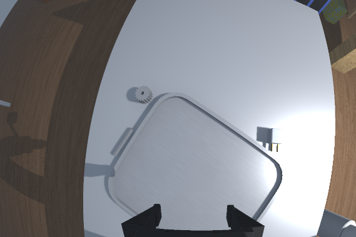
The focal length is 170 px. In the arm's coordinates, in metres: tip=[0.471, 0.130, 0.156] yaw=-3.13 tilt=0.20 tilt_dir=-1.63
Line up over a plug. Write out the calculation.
Plug: at (275, 137)
Going straight down, the gripper lands at: (195, 184)
Offset right in the picture ≈ 0.150 m
Offset up in the picture ≈ 0.086 m
Picture right, in the arm's axes = (cos(yaw), sin(yaw)) = (cos(-3.13), sin(-3.13)) = (-1.000, -0.012)
Picture up, in the arm's axes = (-sin(yaw), cos(yaw)) = (0.012, -1.000)
Move = offset right · picture right + offset up · picture up = 0.150 · (-1.000, -0.012) + 0.086 · (0.012, -1.000) = (-0.149, -0.088) m
Goal = tip + move = (0.471, 0.130) + (-0.149, -0.088) = (0.322, 0.042) m
Distance to move = √((-0.149)² + (-0.088)²) = 0.173 m
Lined up before moving (within 0.02 m)? 0.173 ≥ 0.02, so no
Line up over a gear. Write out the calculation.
Gear: at (143, 94)
Going straight down, the gripper lands at: (195, 184)
Offset right in the picture ≈ -0.098 m
Offset up in the picture ≈ 0.167 m
Picture right, in the arm's axes = (cos(yaw), sin(yaw)) = (cos(-3.13), sin(-3.13)) = (-1.000, -0.012)
Picture up, in the arm's axes = (-sin(yaw), cos(yaw)) = (0.012, -1.000)
Move = offset right · picture right + offset up · picture up = -0.098 · (-1.000, -0.012) + 0.167 · (0.012, -1.000) = (0.100, -0.166) m
Goal = tip + move = (0.471, 0.130) + (0.100, -0.166) = (0.571, -0.036) m
Distance to move = √(0.100² + (-0.166)²) = 0.194 m
Lined up before moving (within 0.02 m)? 0.194 ≥ 0.02, so no
